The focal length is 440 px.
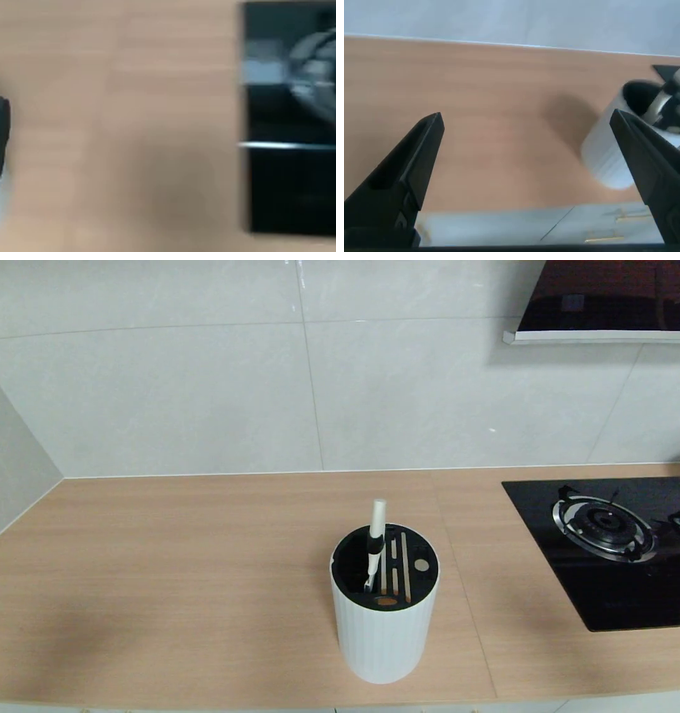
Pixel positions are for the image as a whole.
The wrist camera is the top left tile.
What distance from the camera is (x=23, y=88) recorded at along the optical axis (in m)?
0.622

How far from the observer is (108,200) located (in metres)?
0.498

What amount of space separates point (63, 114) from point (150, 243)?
0.224 metres

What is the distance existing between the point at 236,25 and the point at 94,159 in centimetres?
30.2

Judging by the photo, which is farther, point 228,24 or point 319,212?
point 228,24

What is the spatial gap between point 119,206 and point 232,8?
14.69 inches

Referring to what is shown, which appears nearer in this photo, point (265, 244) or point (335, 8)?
point (265, 244)

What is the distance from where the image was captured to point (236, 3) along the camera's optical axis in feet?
2.283

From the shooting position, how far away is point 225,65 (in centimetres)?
61.3

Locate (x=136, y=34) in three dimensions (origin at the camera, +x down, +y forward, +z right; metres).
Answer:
(-0.144, 0.673, -0.050)

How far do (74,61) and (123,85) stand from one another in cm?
9.6

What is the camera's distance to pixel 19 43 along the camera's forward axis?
687 millimetres

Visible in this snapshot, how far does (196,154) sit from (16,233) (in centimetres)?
22.8

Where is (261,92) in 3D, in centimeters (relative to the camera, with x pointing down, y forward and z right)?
(-4.4, 57.4, 12.1)

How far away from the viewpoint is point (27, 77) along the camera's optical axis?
63.5 centimetres

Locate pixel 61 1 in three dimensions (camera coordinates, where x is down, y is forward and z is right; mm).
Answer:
(-217, 744, -186)

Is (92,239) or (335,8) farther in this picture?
(335,8)

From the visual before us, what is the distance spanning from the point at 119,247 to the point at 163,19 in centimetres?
37.8

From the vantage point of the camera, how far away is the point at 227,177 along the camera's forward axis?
0.505 metres

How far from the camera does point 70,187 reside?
514mm

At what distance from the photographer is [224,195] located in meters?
0.491
